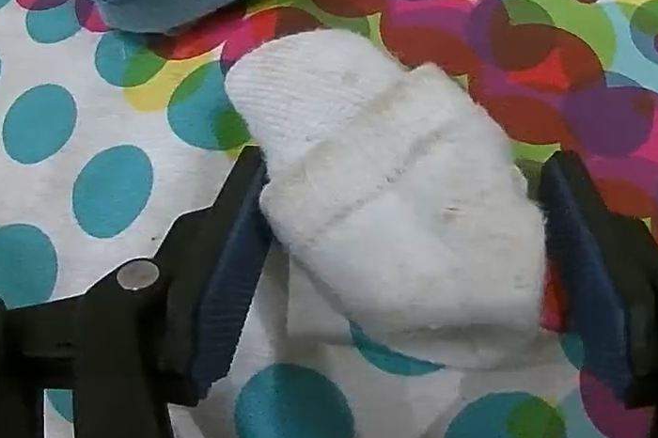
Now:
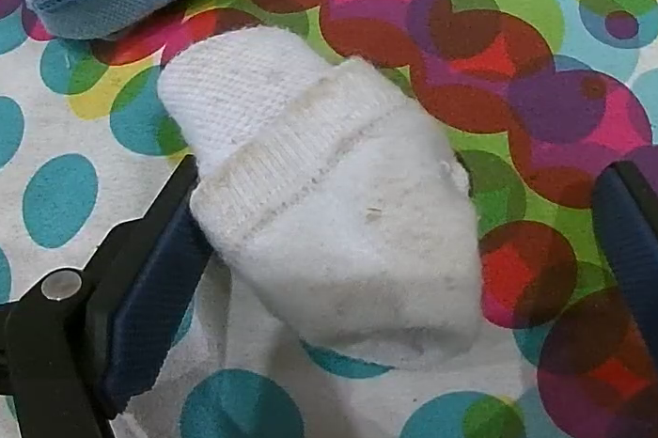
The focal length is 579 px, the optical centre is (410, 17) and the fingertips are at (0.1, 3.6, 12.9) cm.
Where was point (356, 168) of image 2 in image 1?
[434, 169]
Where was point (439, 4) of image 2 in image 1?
[497, 16]
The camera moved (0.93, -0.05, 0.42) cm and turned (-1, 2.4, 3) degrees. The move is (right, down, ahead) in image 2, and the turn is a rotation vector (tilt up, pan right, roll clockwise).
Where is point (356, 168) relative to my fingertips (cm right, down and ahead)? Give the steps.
Same point in image 1: (434, 169)
Lens distortion: small
With the camera's turn undone = (434, 169) rotated by (1, -2.4, -3) degrees = (417, 157)
Shift in x = 417 - 356 = 61 px
Pixels from centre = 417 - 410 = 7 px
Depth = (focal length · move right - pixels from centre · move ahead) / shift = (579 · 0.93 - 7 · 0.42) / 61 = (538.47 - 2.94) / 61 = 535.53 / 61 = 8.8 cm
Right of the camera = (x - centre x) · depth / focal length = (356 - 410) · 8.8 / 579 = -0.8 cm
Down from the camera = (y - centre y) · depth / focal length = (168 - 17) · 8.8 / 579 = 2.3 cm
Offset = (right, down, depth) - fingertips = (-0.8, 2.3, 8.8) - (0.1, 3.6, 12.9) = (-0.9, -1.3, -4.1) cm
Is that point where the fingertips would close? no
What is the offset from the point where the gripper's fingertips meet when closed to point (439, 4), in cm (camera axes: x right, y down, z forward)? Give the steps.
Same point in image 1: (497, 16)
Lens distortion: small
With the camera's turn undone = (497, 16) rotated by (1, -2.4, -3) degrees = (472, 2)
Shift in x = 472 - 439 = 33 px
Pixels from centre = 472 - 410 = 62 px
Depth = (focal length · move right - pixels from centre · move ahead) / shift = (579 · 0.93 - 62 · 0.42) / 33 = (538.47 - 26.04) / 33 = 512.43 / 33 = 15.5 cm
Right of the camera = (x - centre x) · depth / focal length = (439 - 410) · 15.5 / 579 = 0.8 cm
Down from the camera = (y - centre y) · depth / focal length = (4 - 17) · 15.5 / 579 = -0.3 cm
Offset = (right, down, depth) - fingertips = (0.8, -0.3, 15.5) - (0.1, 3.6, 12.9) = (0.7, -3.9, 2.6) cm
Is that point where the fingertips would close? no
